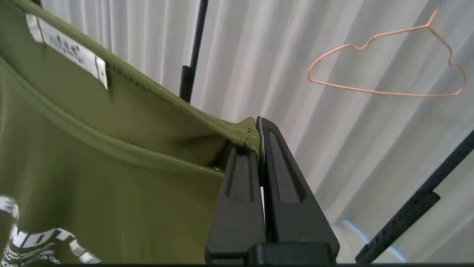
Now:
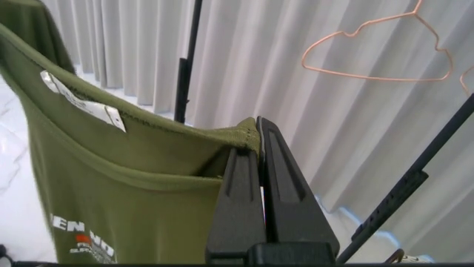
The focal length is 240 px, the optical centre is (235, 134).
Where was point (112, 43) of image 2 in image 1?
[119, 48]
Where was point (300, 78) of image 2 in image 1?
[305, 88]
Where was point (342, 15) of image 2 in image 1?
[350, 27]
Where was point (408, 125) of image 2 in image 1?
[416, 140]
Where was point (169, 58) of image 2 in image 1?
[175, 65]
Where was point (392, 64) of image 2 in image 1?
[400, 78]
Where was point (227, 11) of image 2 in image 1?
[233, 20]
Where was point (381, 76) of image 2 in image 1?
[386, 91]
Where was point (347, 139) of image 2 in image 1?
[352, 152]
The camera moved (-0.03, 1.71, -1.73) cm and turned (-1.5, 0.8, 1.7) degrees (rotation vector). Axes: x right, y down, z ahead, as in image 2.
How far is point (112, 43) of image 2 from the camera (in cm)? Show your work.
In image 1: (119, 48)
Lens distortion: small
Corrected for the turn = (119, 48) rotated by (1.5, -0.8, -1.7) degrees = (111, 44)
Disparity in x = 111 − 112 = -1 px, too small to triangulate
Depth by eye ≈ 175.9 cm
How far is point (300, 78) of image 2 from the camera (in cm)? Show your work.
In image 1: (305, 88)
Lens distortion: small
Corrected for the turn = (305, 88) rotated by (1.5, -0.8, -1.7) degrees = (300, 80)
Disparity in y = 80 − 78 = 2 px, too small to triangulate
Depth by eye ≈ 123.5 cm
